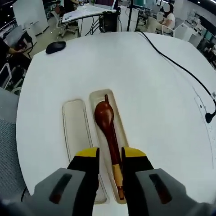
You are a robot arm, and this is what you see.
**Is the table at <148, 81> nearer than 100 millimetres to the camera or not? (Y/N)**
N.

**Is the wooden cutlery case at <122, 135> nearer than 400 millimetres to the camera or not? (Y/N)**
Y.

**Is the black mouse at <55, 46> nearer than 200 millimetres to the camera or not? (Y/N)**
N.

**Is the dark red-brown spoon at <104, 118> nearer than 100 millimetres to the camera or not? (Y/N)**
N.

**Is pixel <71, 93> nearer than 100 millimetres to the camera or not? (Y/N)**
N.

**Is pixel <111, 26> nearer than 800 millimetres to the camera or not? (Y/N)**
N.

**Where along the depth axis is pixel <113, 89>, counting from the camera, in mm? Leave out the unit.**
225

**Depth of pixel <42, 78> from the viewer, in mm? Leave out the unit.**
250

